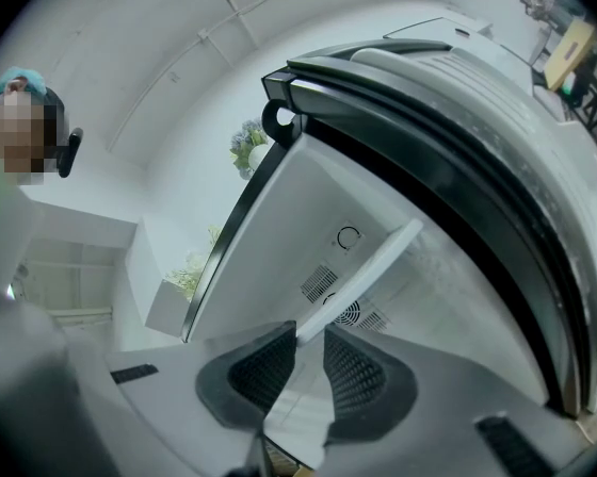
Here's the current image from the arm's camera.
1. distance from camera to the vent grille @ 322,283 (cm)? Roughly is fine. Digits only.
33
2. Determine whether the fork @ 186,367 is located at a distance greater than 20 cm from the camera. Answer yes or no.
not in the image
